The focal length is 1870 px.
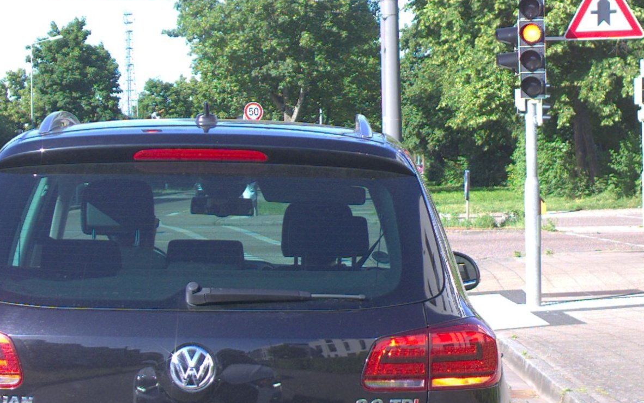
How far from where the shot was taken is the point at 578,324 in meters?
17.5

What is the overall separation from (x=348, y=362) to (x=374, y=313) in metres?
0.20

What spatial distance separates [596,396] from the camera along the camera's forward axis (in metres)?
11.8

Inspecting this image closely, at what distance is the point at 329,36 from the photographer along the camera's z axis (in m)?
66.9

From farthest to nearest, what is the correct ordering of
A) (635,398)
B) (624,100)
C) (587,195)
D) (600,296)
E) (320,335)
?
(587,195) > (624,100) > (600,296) > (635,398) > (320,335)

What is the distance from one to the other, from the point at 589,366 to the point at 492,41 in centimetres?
3795

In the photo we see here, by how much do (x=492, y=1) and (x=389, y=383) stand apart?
48.3 meters

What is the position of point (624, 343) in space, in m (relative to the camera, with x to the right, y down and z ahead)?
(2.43, 1.14, 15.02)

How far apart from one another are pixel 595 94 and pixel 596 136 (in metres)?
1.15

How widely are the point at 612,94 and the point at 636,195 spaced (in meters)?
2.90

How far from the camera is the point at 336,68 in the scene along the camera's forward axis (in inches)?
2754

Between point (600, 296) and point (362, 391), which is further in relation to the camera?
point (600, 296)

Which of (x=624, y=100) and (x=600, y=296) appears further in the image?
(x=624, y=100)

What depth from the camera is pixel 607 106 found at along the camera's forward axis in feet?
161

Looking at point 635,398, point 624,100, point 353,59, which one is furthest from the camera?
point 353,59

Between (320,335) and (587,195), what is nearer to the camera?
(320,335)

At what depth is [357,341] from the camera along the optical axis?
4.77 metres

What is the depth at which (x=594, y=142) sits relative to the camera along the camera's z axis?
170 ft

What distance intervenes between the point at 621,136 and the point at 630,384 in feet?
135

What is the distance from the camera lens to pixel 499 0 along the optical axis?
169 ft

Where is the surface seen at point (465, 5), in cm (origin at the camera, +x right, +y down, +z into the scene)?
(379, -517, 4956)

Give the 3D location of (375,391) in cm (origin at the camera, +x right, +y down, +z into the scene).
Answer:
(14, 48, 475)

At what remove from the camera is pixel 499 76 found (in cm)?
4973
